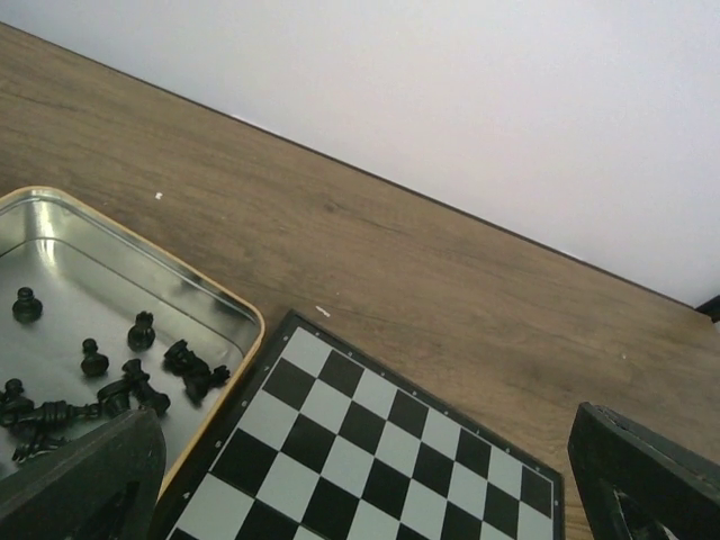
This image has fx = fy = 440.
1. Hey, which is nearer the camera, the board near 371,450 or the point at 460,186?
board near 371,450
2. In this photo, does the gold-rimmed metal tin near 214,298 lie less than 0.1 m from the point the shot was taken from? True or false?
False.
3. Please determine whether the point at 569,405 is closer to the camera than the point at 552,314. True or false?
True.
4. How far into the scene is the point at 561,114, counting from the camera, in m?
0.546
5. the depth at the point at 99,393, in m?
0.263
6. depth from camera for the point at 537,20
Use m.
0.468
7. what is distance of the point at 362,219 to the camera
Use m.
0.510
